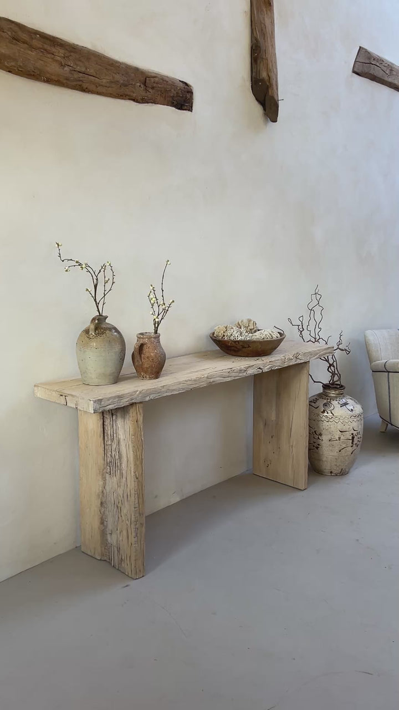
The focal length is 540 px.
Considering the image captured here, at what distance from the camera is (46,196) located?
2018 millimetres

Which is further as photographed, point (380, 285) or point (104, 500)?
point (380, 285)

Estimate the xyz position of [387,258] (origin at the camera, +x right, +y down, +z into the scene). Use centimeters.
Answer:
(144, -74, 417)

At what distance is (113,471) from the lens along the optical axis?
2045 mm

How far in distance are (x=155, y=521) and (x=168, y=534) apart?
0.47 feet

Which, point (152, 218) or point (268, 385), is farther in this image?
point (268, 385)

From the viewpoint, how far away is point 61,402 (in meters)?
1.90

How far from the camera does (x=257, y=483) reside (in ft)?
9.45

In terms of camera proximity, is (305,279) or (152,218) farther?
(305,279)

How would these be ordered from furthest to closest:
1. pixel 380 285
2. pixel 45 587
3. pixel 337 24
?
pixel 380 285, pixel 337 24, pixel 45 587

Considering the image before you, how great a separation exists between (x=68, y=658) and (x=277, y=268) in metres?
2.25

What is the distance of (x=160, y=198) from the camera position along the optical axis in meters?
2.43

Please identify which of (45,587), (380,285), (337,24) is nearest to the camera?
(45,587)

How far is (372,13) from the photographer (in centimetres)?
372

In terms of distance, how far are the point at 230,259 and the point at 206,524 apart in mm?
1331

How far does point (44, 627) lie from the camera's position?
1.74 meters

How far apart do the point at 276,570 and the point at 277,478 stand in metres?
0.87

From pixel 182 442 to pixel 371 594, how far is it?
3.69 feet

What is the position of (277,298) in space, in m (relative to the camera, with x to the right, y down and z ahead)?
(0.46, -0.33, 3.17)

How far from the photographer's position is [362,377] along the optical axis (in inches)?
159

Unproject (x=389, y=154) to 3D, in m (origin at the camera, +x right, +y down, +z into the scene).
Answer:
(1.42, -1.49, 4.04)

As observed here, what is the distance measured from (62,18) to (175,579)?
212cm

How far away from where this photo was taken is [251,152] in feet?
9.48
